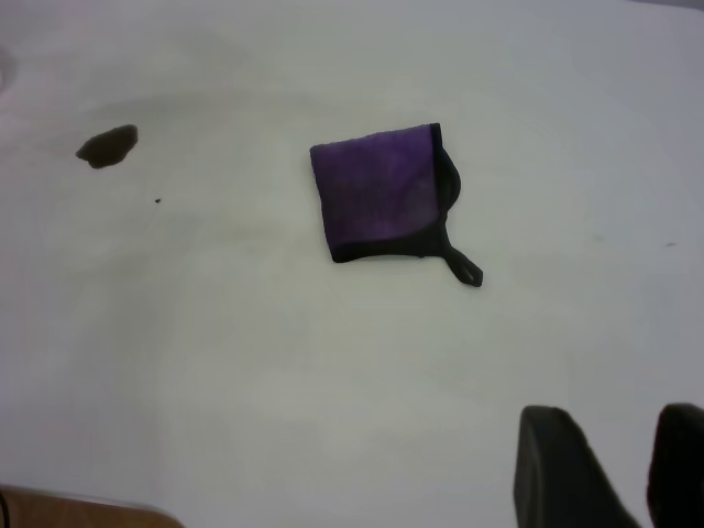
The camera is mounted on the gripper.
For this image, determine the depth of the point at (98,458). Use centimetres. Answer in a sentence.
The point at (98,458) has a depth from the camera of 46.6 centimetres.
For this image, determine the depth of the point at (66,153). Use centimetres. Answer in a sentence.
The point at (66,153) has a depth from the camera of 59.3 centimetres.
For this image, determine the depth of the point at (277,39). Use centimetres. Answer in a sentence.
The point at (277,39) has a depth from the camera of 66.7 centimetres.
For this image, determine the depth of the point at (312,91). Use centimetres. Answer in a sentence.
The point at (312,91) has a depth from the camera of 63.4 centimetres.
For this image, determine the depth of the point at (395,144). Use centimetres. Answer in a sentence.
The point at (395,144) has a depth from the camera of 58.2 centimetres.
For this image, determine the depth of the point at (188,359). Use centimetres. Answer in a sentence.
The point at (188,359) has a depth from the camera of 50.2 centimetres.
